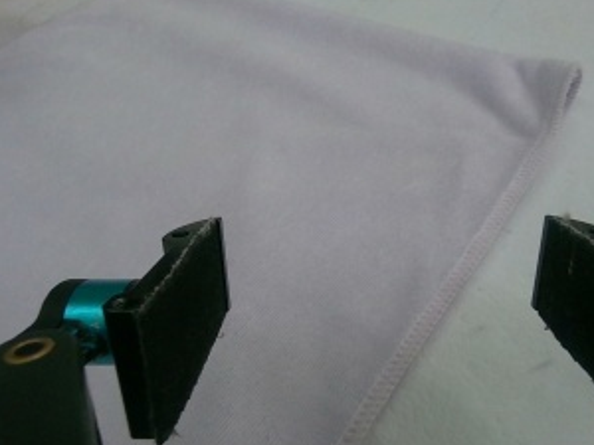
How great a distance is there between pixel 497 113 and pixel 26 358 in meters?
0.22

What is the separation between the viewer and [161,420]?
0.235 feet

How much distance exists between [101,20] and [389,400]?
0.36 m

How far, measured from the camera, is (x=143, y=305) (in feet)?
0.23

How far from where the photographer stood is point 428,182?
0.638 feet

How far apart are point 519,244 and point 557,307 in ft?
0.28

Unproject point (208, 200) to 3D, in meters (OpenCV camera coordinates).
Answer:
(-0.041, -0.010, 0.210)

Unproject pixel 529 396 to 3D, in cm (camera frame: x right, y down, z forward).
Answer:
(7.6, 5.7, 13.3)

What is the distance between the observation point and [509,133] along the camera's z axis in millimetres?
205

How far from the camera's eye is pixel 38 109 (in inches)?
11.21

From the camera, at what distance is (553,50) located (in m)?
0.24

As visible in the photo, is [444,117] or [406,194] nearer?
[406,194]

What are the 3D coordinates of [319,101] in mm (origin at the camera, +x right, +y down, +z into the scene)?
(13, -68, 244)

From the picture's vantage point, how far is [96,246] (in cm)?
20.5

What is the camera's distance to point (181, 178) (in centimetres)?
22.3

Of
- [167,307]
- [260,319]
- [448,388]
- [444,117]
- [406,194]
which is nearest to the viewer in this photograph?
[167,307]

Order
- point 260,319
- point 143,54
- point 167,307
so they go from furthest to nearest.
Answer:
point 143,54
point 260,319
point 167,307

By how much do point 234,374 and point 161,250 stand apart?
7.0 cm

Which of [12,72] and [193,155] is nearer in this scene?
[193,155]

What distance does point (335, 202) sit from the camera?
0.20 meters

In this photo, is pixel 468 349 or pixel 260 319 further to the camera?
pixel 260 319

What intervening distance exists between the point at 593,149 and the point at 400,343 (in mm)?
134

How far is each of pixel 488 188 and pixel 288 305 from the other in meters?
0.10
